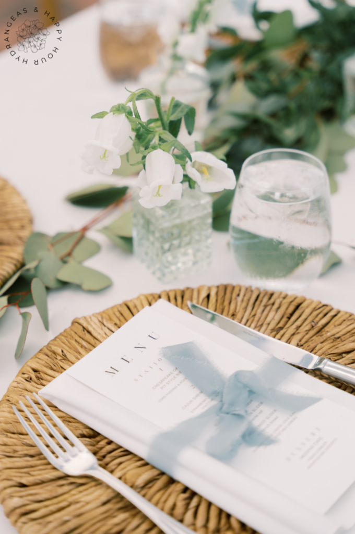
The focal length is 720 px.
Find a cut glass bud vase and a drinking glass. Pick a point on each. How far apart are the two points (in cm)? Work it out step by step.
Cut glass bud vase: at (174, 234), depth ≈ 63.5 cm
Drinking glass: at (282, 219), depth ≈ 57.9 cm
Difference across the image ≈ 8.7 cm
Depth difference = 63.5 - 57.9 = 5.6 cm
Distance = √(difference across the image² + depth difference²) = √(8.7² + 5.6²) = 10.3 cm
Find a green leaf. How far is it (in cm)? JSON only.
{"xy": [97, 195], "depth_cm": 76.2}
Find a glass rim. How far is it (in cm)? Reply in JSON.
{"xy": [286, 151], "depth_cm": 61.8}
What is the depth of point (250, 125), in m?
0.83
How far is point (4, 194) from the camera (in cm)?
74.4
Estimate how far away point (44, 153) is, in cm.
86.5
